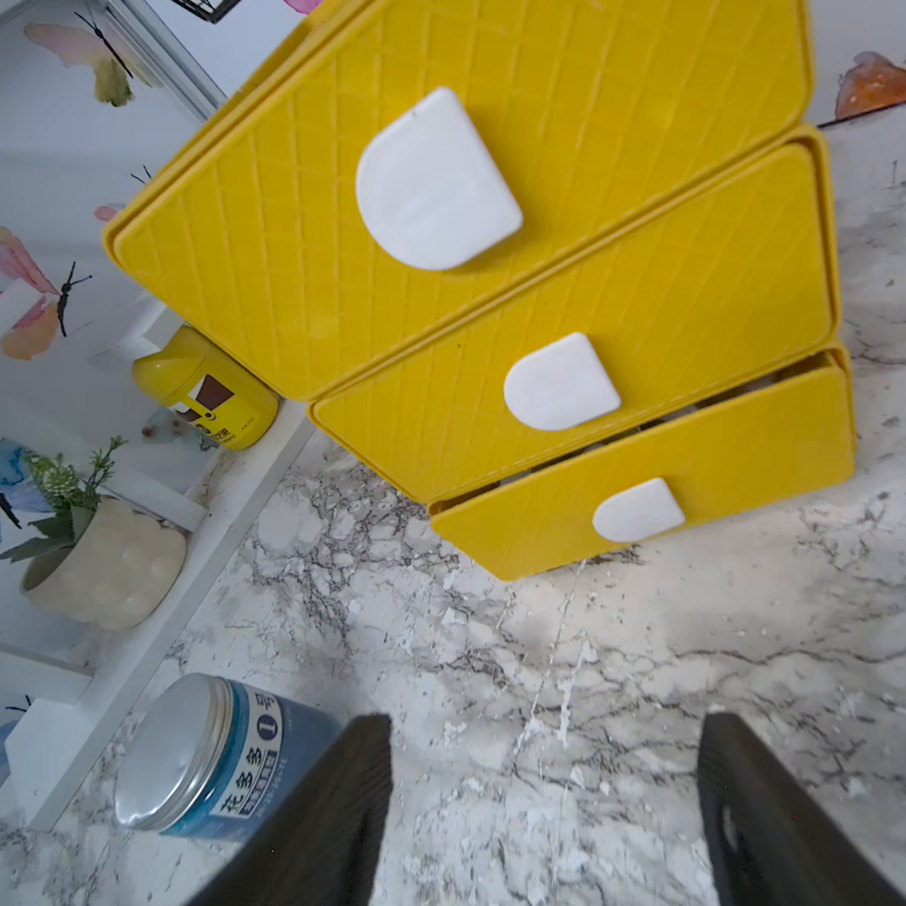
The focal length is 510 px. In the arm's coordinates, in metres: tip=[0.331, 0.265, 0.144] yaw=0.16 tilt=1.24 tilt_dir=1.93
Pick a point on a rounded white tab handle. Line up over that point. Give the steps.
Rounded white tab handle: at (641, 511)
Spot straight below the gripper: (721, 847)
Gap right in the image: about 0.002 m
Gap up in the image: about 0.108 m
Image right, in the arm's axes = (cos(yaw), sin(yaw)) = (cos(0.16), sin(0.16)) = (0.987, 0.159)
Image up, in the arm's axes = (-sin(yaw), cos(yaw)) = (-0.159, 0.987)
Move = gap right * image right + gap up * image up = 0.002 * (0.987, 0.159) + 0.108 * (-0.159, 0.987) = (-0.015, 0.107) m
New position = tip + move = (0.331, 0.265) + (-0.015, 0.107) = (0.316, 0.372) m
Length of the move = sqrt((-0.015)^2 + 0.107^2) = 0.108 m
Lined up before moving (within 0.02 m)? 0.108 >= 0.02, so no
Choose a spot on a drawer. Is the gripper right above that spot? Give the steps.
Drawer: at (767, 444)
Spot straight below the gripper: (721, 847)
Gap right in the image: about 0.058 m
Gap up in the image: about 0.114 m
Image right, in the arm's axes = (cos(yaw), sin(yaw)) = (cos(0.16), sin(0.16)) = (0.987, 0.159)
Image up, in the arm's axes = (-sin(yaw), cos(yaw)) = (-0.159, 0.987)
Move = gap right * image right + gap up * image up = 0.058 * (0.987, 0.159) + 0.114 * (-0.159, 0.987) = (0.039, 0.122) m
New position = tip + move = (0.331, 0.265) + (0.039, 0.122) = (0.370, 0.387) m
Length of the move = sqrt(0.039^2 + 0.122^2) = 0.128 m
Lined up (within 0.02 m)? 0.128 >= 0.02, so no
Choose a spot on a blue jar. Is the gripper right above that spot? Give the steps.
Blue jar: at (228, 743)
Spot straight below the gripper: (721, 847)
Gap right in the image: about -0.200 m
Gap up in the image: about 0.038 m
Image right, in the arm's axes = (cos(yaw), sin(yaw)) = (cos(0.16), sin(0.16)) = (0.987, 0.159)
Image up, in the arm's axes = (-sin(yaw), cos(yaw)) = (-0.159, 0.987)
Move = gap right * image right + gap up * image up = -0.200 * (0.987, 0.159) + 0.038 * (-0.159, 0.987) = (-0.203, 0.006) m
New position = tip + move = (0.331, 0.265) + (-0.203, 0.006) = (0.128, 0.271) m
Length of the move = sqrt((-0.203)^2 + 0.006^2) = 0.203 m
Lined up (within 0.02 m)? 0.203 >= 0.02, so no
